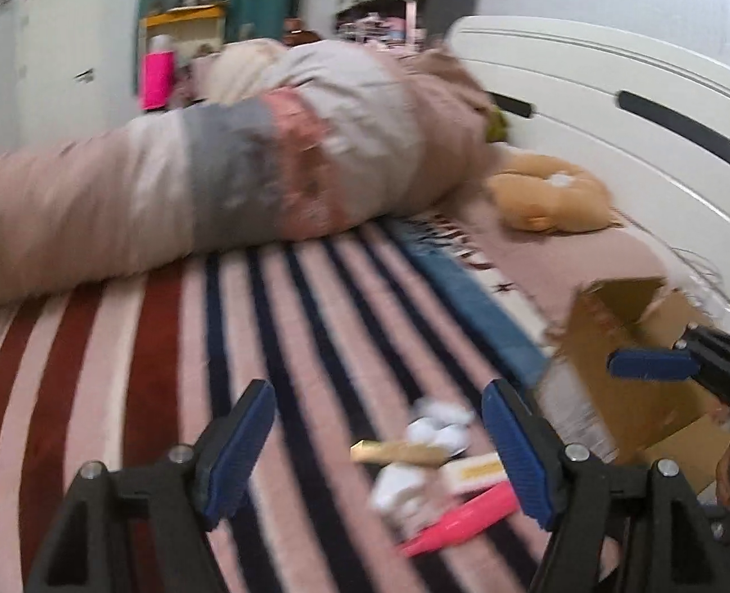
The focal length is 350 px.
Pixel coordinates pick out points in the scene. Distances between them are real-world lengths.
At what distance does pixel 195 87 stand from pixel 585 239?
2.419 m

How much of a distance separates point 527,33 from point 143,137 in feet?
3.802

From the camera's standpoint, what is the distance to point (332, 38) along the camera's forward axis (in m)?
2.245

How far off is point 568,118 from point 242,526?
112.7 cm

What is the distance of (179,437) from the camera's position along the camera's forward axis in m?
0.297

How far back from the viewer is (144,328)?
410mm

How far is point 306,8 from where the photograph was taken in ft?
6.660

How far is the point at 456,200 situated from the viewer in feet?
2.415

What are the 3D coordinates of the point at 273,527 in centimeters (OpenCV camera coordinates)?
(-8.1, 19.8, 24.2)

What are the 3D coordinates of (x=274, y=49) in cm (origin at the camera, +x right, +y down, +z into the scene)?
(-53.0, -139.7, 154.6)

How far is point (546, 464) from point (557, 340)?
437mm

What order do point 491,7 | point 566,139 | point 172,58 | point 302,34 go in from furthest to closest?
point 302,34 > point 172,58 > point 491,7 > point 566,139

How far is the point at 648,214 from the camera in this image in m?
0.610

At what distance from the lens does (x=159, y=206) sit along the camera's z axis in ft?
1.409

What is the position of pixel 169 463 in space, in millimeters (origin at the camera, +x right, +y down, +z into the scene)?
(-50, 42, 70)

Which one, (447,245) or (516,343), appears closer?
(516,343)

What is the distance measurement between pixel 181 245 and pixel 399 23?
1.867 m

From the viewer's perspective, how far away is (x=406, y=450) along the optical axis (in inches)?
12.00

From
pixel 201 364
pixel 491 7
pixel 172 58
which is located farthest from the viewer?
pixel 172 58

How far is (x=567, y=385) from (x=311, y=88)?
0.579 meters

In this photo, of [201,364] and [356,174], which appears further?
[356,174]

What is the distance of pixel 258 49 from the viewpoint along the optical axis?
1490 millimetres

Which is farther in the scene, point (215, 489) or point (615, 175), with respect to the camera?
point (615, 175)
